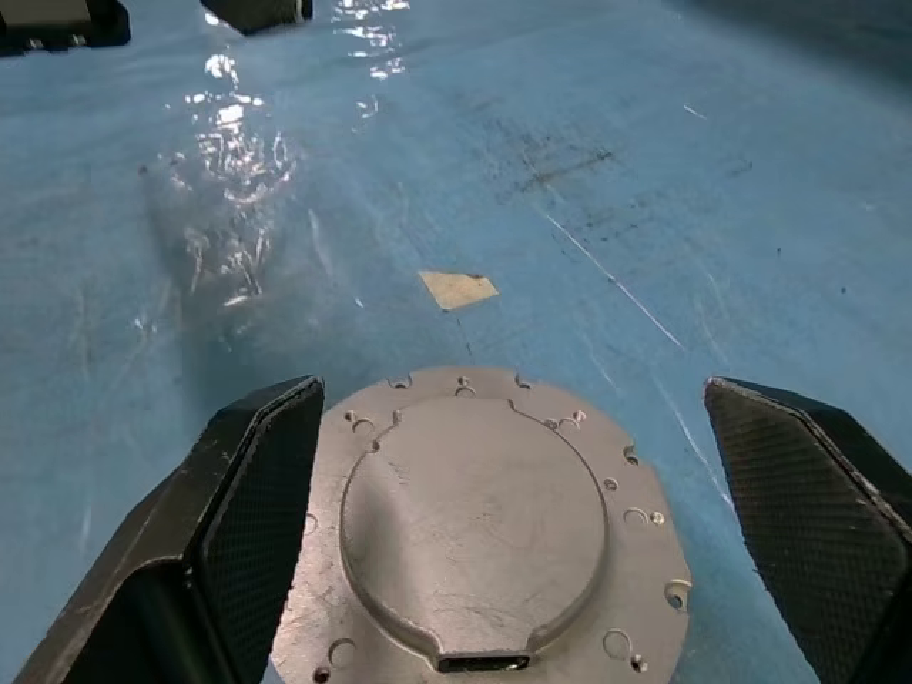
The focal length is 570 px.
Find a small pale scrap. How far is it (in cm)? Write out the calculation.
Location: (459, 289)
Edge pixels: (430, 290), (498, 294)
Span in the image = sqrt((498 - 430)**2 + (294 - 290)**2) = 68 px
Actual span ~ 2.9 cm
Distance from the camera = focal length * actual span / span in the image = 570 * 2.9 / 68 = 24.3 cm
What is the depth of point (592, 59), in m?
0.375
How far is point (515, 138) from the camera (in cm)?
31.7
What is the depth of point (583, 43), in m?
0.393
